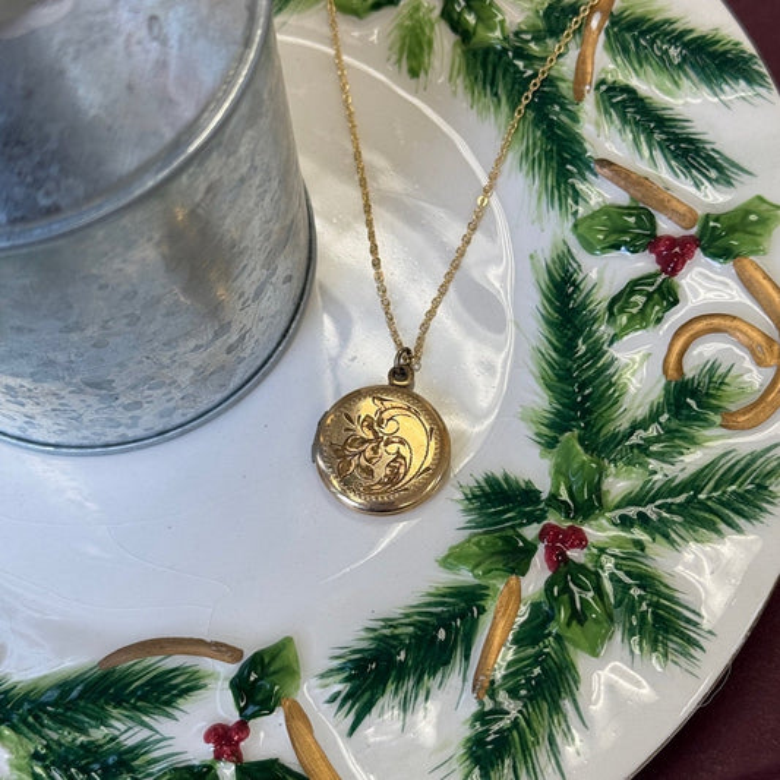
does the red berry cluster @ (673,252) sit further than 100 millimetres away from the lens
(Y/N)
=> Y
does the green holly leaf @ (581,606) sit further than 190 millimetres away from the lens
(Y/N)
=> Y
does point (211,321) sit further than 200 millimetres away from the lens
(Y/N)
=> Y
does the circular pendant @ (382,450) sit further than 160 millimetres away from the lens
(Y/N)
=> Y
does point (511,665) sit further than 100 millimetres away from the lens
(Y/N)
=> Y
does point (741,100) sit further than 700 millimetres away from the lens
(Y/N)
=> N
